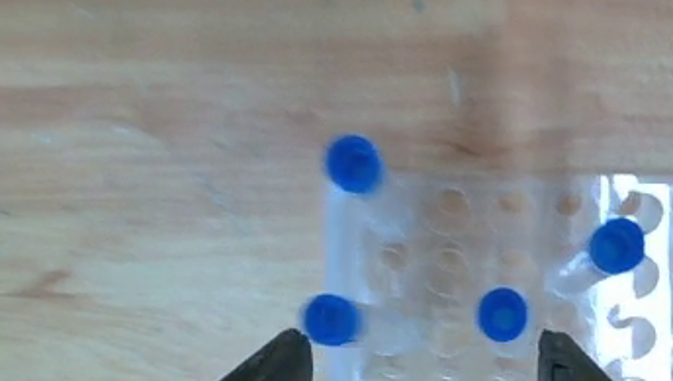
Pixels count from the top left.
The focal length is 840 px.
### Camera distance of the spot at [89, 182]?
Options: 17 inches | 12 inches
12 inches

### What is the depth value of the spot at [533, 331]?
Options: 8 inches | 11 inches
11 inches

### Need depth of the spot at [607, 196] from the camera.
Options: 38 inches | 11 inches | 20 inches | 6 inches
11 inches

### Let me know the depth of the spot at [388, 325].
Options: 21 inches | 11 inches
11 inches

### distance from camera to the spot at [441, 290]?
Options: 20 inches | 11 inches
11 inches

